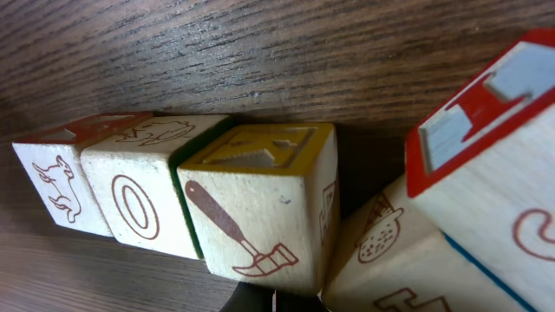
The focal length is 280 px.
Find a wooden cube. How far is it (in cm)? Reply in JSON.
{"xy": [258, 178], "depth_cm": 5.3}
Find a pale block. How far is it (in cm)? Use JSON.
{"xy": [132, 161], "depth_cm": 6.5}
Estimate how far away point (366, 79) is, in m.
0.065
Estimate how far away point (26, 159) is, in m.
0.081
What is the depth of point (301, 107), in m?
0.074
